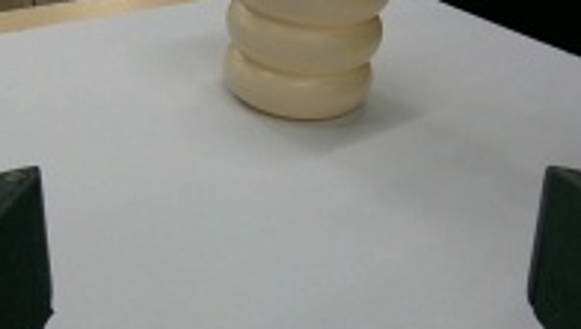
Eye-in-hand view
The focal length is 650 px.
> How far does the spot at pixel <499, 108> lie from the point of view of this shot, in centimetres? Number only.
48.3
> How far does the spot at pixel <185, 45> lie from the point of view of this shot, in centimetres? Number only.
50.2
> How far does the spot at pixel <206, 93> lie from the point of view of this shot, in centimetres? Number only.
44.0
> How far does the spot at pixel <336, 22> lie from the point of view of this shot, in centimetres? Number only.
38.3
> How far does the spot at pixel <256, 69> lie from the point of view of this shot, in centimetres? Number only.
40.7
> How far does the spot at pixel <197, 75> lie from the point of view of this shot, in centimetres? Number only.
46.1
